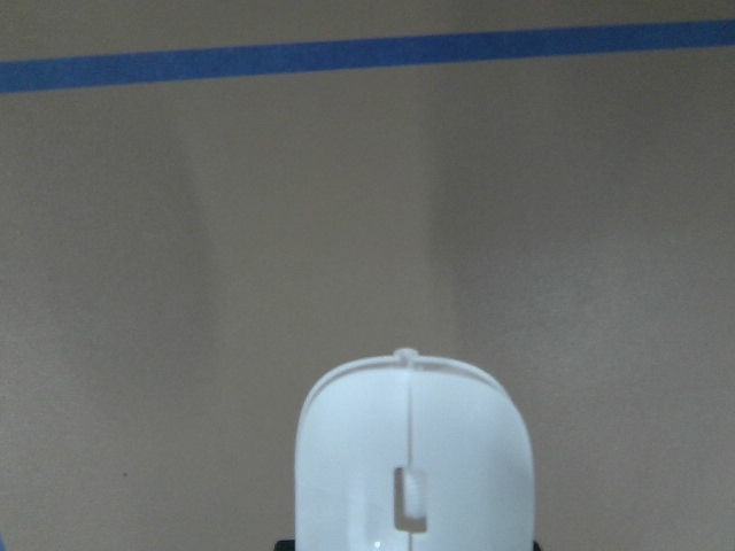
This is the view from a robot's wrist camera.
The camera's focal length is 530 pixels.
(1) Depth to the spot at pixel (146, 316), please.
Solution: I'd say 22.3cm.
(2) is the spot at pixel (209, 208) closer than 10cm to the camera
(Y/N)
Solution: N.
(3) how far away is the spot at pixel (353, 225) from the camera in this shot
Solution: I'd estimate 22.5cm.
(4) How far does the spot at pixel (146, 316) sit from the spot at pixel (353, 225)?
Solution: Roughly 9.5cm in a straight line.
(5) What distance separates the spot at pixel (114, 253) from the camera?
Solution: I'd estimate 21.3cm.
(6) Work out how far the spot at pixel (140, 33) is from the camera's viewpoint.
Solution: Approximately 19.2cm.
